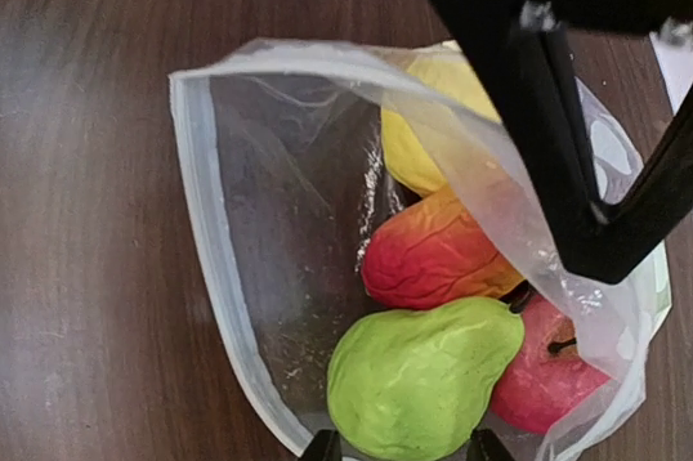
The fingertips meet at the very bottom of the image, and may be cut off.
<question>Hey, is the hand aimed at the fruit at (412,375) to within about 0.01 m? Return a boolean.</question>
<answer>False</answer>
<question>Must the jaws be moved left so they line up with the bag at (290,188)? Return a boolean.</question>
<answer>True</answer>
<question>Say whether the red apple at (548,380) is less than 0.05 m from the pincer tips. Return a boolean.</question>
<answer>False</answer>
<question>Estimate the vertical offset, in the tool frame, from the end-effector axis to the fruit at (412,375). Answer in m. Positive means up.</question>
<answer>-0.026</answer>
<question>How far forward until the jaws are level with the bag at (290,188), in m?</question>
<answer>0.173</answer>
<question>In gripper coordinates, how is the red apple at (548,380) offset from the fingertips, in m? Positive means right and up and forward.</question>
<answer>0.065, -0.052, 0.072</answer>
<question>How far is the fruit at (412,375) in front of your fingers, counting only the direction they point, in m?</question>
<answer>0.054</answer>
